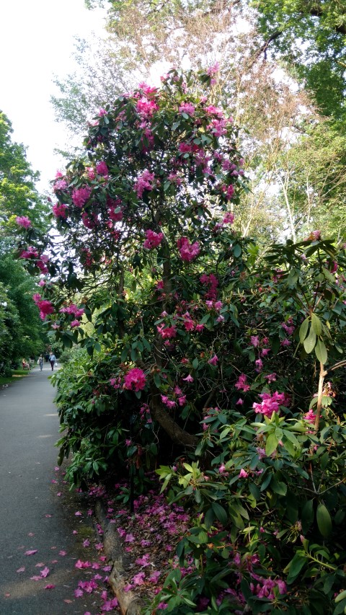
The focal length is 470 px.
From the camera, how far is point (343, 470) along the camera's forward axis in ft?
7.43

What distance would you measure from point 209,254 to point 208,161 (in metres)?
0.85

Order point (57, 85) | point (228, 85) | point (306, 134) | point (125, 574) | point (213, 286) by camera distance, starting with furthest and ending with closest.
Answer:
point (57, 85) > point (306, 134) > point (228, 85) > point (213, 286) > point (125, 574)

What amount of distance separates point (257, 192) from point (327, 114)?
6.01m

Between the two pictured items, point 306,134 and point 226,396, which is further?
point 306,134

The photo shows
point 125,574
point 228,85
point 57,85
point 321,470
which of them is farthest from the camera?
point 57,85

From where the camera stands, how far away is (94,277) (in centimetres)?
460

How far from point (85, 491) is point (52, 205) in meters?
3.32

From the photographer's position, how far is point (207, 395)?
4.69m

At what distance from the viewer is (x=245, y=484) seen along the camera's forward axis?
2494 millimetres

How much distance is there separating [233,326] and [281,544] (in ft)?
6.18

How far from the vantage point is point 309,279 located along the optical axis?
3.75 m

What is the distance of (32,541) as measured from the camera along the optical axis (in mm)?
4426

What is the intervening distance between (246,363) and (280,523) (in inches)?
65.0

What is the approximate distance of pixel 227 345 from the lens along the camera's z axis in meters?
4.05

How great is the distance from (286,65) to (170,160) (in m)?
11.8

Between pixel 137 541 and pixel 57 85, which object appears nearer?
pixel 137 541

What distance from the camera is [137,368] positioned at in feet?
13.2

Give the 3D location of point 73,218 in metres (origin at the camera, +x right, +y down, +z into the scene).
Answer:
(-0.90, -0.81, 4.32)

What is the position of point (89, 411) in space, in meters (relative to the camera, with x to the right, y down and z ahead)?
(-0.85, 1.06, 4.86)

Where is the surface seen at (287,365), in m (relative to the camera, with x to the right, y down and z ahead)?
(0.91, 0.46, 3.77)

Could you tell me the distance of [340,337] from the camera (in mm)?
3379
